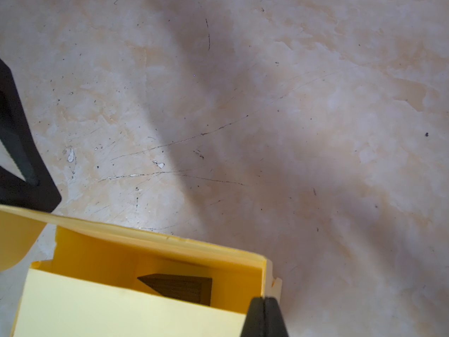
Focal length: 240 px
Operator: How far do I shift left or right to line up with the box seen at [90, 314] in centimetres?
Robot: Left by 9.2 cm.
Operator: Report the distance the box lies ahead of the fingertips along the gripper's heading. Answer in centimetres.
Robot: 2.5 cm.
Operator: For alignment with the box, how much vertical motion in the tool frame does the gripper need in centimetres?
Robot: Down by 3.6 cm.
